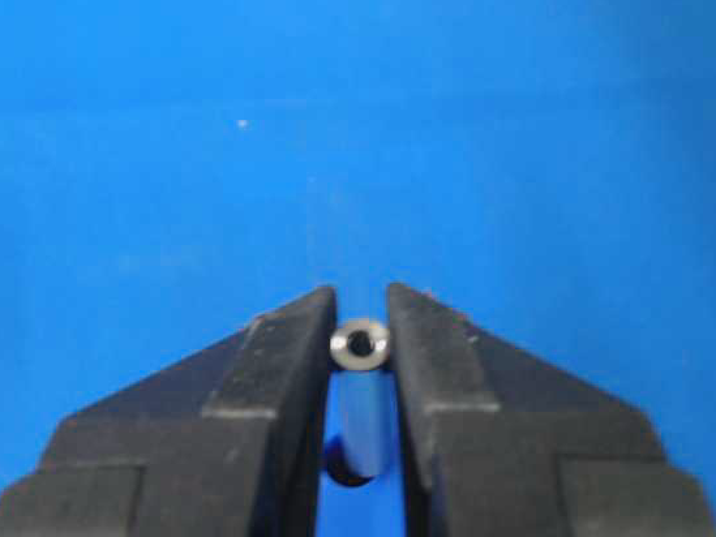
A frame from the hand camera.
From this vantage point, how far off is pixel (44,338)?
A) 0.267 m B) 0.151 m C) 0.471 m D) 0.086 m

A

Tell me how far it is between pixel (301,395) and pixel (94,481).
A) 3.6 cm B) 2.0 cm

A

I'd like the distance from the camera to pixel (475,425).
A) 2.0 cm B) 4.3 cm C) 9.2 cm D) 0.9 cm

C

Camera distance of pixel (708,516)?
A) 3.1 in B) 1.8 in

A

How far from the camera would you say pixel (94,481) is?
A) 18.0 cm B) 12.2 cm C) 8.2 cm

C

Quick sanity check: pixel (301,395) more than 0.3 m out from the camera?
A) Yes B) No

B

